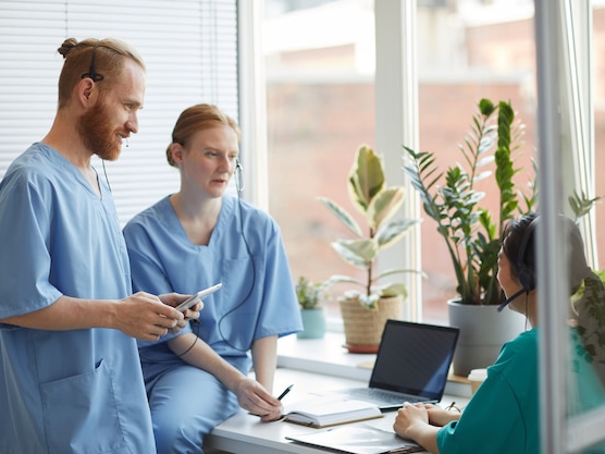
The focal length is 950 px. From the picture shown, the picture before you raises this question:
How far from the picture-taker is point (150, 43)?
10.3 feet

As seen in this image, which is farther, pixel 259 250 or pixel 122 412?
pixel 259 250

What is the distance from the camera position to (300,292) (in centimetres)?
333

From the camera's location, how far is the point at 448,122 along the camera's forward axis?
323cm

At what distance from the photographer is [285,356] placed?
3.19 metres

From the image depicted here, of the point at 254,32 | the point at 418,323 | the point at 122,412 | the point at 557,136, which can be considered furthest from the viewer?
the point at 254,32

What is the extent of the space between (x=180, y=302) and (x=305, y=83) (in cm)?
170

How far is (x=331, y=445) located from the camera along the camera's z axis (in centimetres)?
214

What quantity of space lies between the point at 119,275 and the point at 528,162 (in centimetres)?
145

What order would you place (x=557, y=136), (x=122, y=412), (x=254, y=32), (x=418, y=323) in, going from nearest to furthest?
1. (x=557, y=136)
2. (x=122, y=412)
3. (x=418, y=323)
4. (x=254, y=32)

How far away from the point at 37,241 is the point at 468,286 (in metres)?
1.25

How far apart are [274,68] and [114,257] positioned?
5.37 ft

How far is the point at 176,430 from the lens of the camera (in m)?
2.38

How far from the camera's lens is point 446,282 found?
3.23m

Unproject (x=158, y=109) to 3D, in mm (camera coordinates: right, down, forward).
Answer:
(-485, -395, 3190)

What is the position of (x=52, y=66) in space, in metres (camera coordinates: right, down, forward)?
(-0.77, -0.49, 2.93)

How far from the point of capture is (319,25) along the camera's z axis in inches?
142

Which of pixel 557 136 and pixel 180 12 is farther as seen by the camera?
pixel 180 12

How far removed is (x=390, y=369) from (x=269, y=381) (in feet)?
1.14

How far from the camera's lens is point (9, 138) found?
2.85m

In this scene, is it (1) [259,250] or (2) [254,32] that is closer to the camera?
(1) [259,250]

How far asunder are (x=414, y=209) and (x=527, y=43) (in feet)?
2.25

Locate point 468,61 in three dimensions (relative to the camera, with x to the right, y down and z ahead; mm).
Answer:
(560, -558, 3205)
